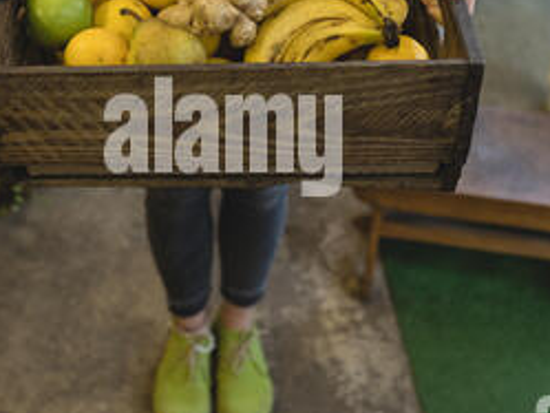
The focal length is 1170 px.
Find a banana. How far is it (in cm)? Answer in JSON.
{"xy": [299, 20], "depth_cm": 116.5}
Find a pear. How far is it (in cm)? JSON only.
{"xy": [164, 45], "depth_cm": 109.6}
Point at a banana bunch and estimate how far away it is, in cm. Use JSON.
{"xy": [330, 14], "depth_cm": 116.2}
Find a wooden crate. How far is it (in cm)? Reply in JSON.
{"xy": [374, 91], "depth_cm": 107.4}
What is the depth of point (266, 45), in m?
1.159
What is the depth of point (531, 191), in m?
1.763
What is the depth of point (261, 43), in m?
1.162
